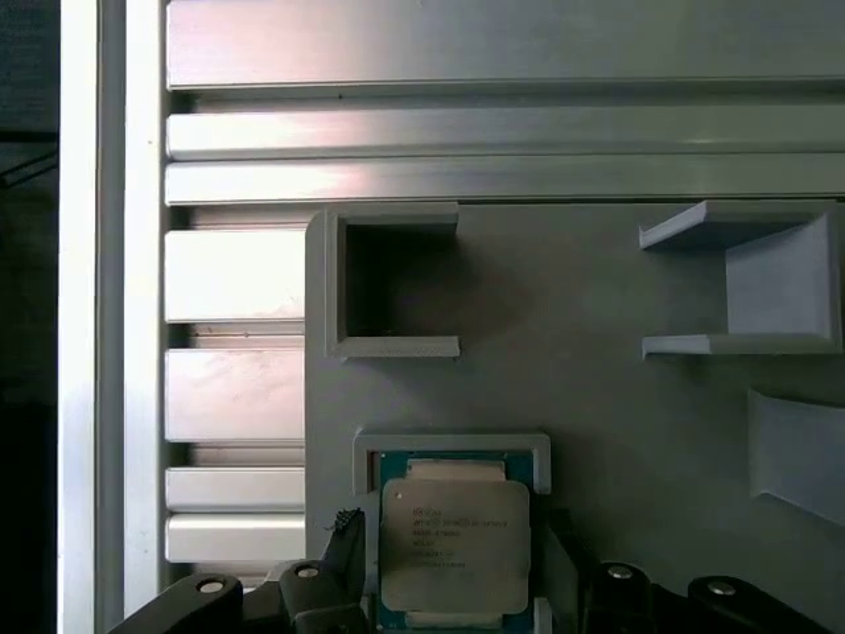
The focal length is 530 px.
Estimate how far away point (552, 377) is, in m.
0.166
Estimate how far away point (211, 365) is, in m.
0.175
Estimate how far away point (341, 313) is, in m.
0.129
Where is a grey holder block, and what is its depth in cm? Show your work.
Location: (779, 243)
Edges: (739, 201), (741, 352)
Size in the image = √((741 - 739)² + (352 - 201)²) = 151 px
Actual size ≈ 3.8 cm
Distance from the camera = focal length × actual size / size in the image = 530 × 3.8 / 151 = 13.3 cm
